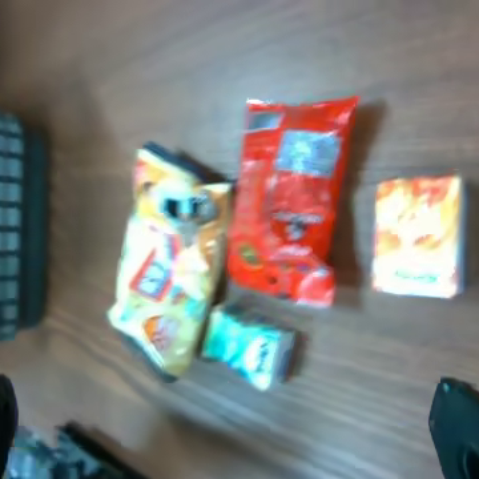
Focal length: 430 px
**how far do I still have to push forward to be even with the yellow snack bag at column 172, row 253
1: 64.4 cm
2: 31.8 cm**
2: 31.8 cm

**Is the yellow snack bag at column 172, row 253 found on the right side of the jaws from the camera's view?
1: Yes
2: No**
2: No

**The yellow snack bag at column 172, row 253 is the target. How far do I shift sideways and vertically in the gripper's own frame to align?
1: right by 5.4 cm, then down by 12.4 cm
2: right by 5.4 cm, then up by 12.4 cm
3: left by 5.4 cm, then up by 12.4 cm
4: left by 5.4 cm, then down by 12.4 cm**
4: left by 5.4 cm, then down by 12.4 cm

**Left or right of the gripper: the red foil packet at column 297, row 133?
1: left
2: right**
2: right

